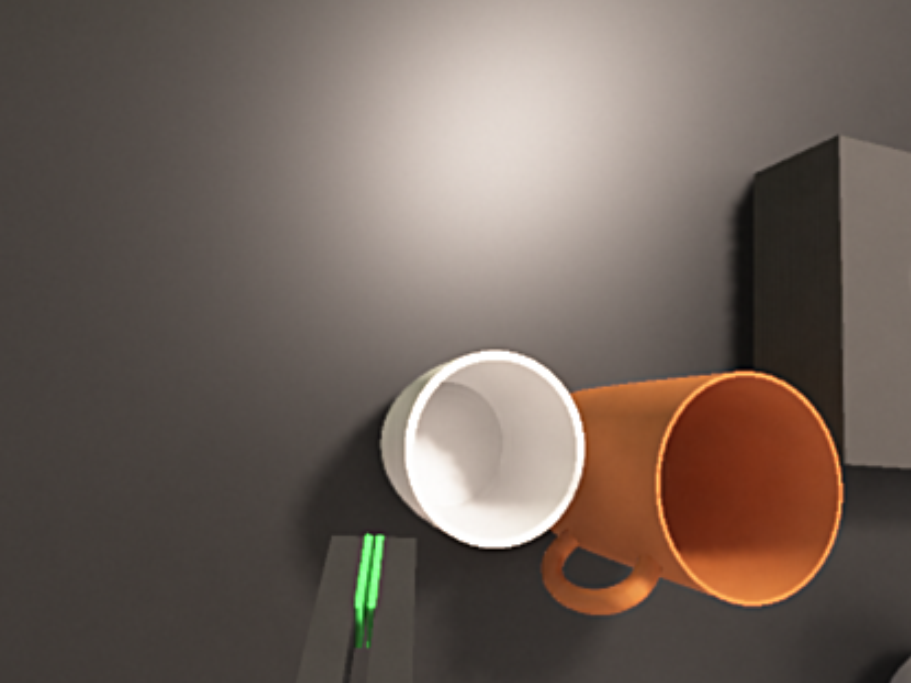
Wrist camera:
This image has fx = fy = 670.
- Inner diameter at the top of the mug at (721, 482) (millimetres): 89
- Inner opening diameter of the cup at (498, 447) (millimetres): 75
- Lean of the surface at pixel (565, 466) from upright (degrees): 2
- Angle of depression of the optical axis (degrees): 69
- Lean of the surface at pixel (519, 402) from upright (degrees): 6
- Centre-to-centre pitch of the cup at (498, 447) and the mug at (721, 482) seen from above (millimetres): 93
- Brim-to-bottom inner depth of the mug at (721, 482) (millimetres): 110
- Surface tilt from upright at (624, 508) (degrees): 0
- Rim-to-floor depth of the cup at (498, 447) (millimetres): 66
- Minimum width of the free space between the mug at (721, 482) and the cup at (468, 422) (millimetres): 7
